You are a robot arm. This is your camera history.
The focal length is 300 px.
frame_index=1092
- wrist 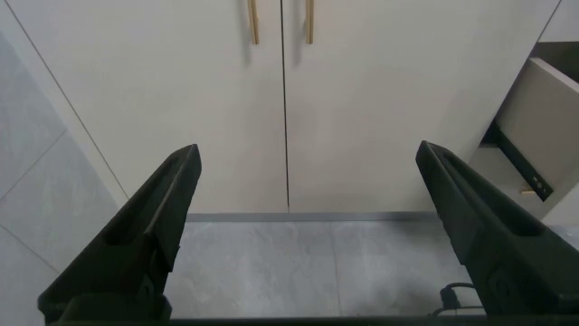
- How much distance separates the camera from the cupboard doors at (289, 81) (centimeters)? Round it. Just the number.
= 51
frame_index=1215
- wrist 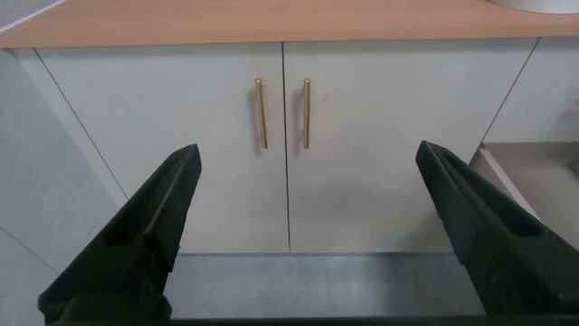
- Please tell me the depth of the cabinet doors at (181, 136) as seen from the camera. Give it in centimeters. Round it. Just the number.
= 58
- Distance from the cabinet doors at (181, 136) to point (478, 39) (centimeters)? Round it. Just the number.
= 54
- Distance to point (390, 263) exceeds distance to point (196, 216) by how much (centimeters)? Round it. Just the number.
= 22
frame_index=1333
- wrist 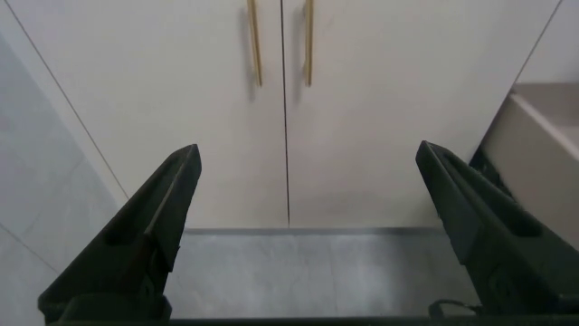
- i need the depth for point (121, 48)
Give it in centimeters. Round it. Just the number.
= 46
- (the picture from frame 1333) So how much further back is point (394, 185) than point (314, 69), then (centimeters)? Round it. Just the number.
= 21
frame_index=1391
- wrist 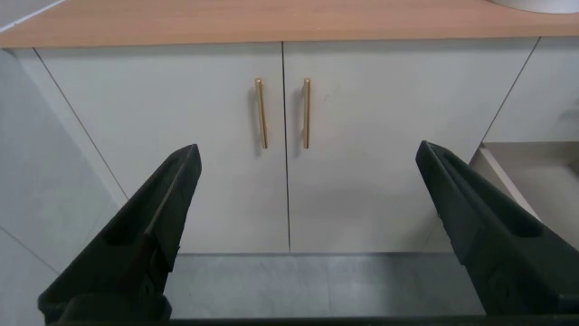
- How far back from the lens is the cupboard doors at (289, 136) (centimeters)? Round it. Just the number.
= 59
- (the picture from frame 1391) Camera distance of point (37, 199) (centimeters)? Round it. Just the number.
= 49
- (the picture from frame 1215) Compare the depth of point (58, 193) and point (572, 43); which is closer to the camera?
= point (572, 43)
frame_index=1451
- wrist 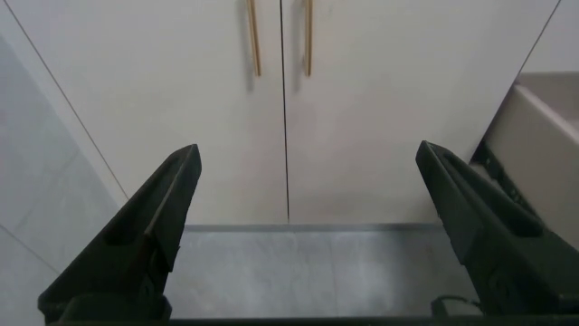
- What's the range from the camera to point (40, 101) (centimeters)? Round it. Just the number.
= 50
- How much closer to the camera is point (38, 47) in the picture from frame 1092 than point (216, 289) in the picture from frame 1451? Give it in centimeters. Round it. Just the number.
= 34
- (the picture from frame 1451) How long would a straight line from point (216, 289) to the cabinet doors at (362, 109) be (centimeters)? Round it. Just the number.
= 60
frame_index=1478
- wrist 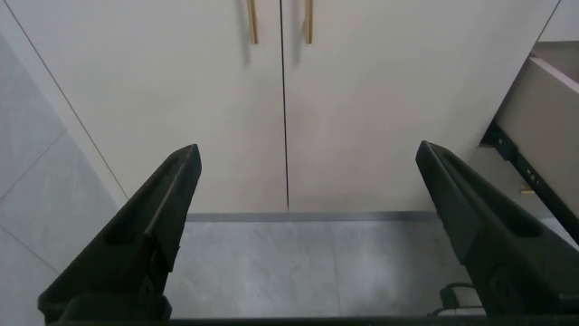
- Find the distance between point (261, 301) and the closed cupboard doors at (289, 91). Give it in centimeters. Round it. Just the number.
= 51
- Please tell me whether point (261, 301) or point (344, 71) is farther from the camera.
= point (261, 301)
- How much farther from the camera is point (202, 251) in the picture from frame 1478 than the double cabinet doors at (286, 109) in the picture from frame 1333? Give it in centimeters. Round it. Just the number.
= 27
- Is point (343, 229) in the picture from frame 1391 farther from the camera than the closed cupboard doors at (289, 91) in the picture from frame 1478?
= Yep.
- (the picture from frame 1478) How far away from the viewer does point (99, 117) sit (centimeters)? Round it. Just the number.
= 55
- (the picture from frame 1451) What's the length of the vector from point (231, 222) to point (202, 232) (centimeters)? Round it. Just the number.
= 17
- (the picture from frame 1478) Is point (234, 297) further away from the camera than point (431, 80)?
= Yep.
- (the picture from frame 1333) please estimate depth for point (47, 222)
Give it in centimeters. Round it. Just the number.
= 51
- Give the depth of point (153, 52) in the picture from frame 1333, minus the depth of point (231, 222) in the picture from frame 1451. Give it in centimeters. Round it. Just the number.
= -33
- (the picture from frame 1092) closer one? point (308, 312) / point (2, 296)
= point (2, 296)
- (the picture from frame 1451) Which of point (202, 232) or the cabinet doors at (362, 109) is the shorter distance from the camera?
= cabinet doors at (362, 109)
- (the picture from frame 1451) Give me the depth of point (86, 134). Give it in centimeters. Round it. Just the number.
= 57
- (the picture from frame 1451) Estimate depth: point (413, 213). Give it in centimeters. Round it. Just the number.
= 78
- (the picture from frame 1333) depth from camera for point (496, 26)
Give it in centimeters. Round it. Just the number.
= 44
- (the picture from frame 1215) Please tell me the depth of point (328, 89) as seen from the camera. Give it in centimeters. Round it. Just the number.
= 51
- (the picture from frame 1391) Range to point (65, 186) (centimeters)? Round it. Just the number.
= 55
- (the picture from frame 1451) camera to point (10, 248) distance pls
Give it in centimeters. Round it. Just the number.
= 45
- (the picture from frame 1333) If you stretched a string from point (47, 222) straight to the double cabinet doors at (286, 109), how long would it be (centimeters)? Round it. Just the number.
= 47
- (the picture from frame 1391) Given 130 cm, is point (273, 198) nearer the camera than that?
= Yep.
